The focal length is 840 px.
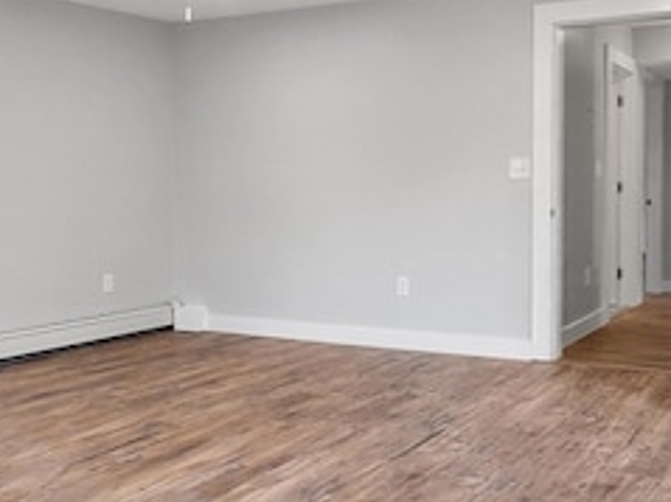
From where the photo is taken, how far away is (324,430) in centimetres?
392

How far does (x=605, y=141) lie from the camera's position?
662 centimetres

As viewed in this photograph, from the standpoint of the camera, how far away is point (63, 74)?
5.82 metres

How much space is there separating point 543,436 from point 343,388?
1.28m

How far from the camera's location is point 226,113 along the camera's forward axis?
6.39m

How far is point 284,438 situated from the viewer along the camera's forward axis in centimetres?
380

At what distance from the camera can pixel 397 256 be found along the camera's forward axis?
5732 millimetres

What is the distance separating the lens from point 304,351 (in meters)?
5.72

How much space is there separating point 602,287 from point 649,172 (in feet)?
8.74

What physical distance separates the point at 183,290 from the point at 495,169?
2.74 metres

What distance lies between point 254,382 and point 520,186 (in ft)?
6.64

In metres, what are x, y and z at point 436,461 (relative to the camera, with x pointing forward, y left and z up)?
(3.45, -0.42, -0.83)

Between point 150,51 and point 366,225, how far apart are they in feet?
7.16

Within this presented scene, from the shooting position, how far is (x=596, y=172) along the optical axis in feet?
21.1

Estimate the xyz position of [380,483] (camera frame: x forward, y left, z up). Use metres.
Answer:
(3.22, -0.18, -0.86)

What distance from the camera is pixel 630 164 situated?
7572 mm

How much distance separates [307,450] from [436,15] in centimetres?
309

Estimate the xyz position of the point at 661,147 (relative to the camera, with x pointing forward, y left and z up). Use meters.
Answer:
(8.93, -3.57, 1.15)
